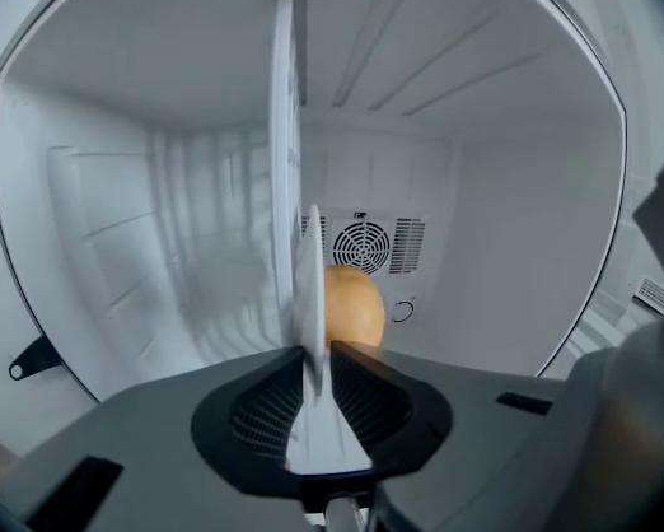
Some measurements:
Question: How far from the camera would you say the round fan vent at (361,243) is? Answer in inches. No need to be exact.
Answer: 10 in

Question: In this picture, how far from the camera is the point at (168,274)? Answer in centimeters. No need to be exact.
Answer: 19 cm

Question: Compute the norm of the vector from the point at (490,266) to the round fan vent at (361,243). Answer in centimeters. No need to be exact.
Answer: 16 cm

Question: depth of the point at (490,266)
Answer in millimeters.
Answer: 192 mm

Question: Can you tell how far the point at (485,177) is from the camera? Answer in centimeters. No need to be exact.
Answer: 18 cm

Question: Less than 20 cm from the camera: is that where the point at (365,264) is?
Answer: no

